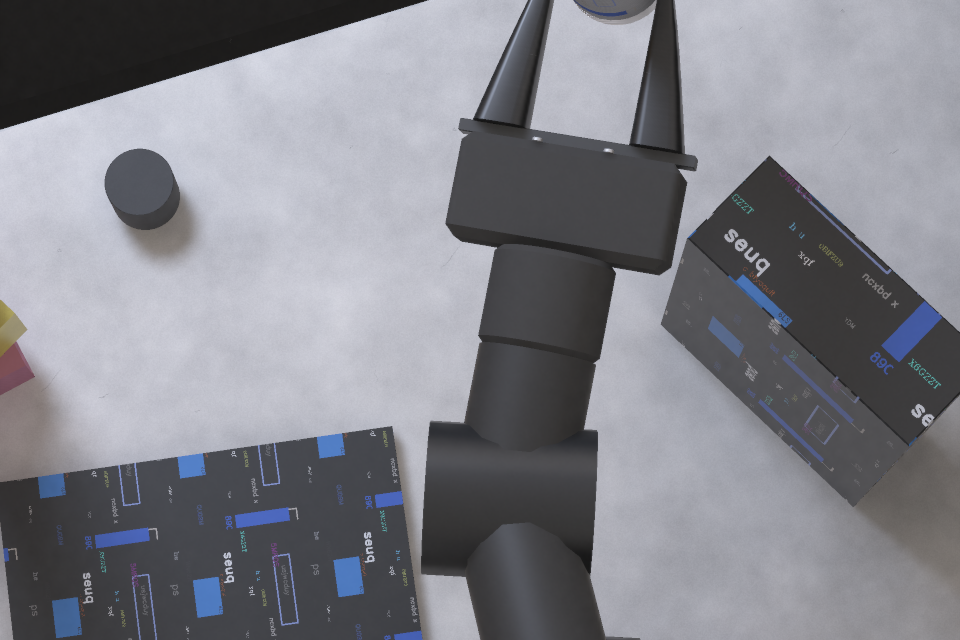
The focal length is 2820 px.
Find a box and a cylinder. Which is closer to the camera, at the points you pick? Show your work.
Box: pixel (813, 331), depth ~ 139.1 cm
Cylinder: pixel (142, 189), depth ~ 158.9 cm
Comparison: 139.1 < 158.9
Closer to the camera: box
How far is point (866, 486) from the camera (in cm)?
152.0
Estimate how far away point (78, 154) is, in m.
1.63
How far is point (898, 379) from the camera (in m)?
1.39
